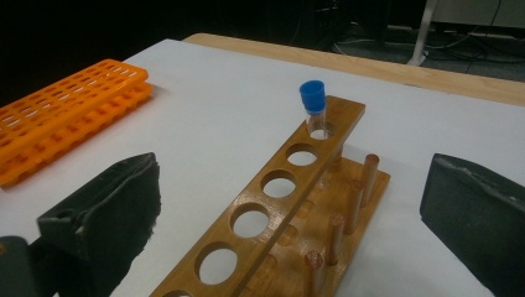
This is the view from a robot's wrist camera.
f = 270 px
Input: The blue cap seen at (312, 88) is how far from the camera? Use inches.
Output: The blue cap seen at (312, 88) sits about 6.8 in away.
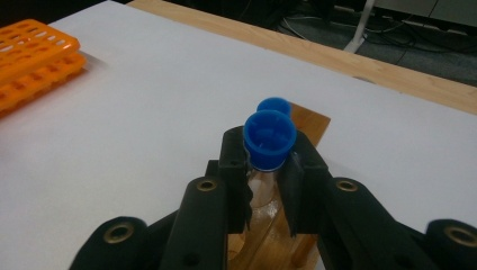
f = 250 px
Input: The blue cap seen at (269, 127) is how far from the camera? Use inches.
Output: The blue cap seen at (269, 127) sits about 3.6 in away.
